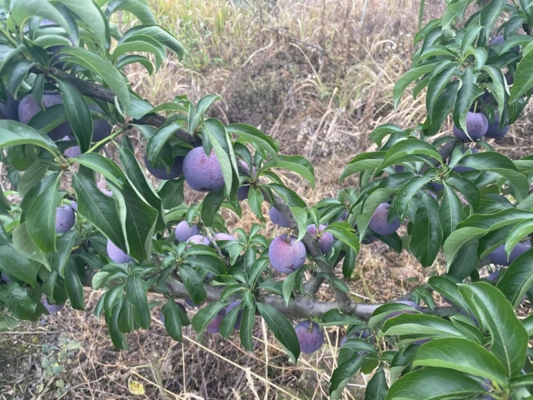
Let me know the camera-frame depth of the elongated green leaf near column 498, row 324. 0.630 metres
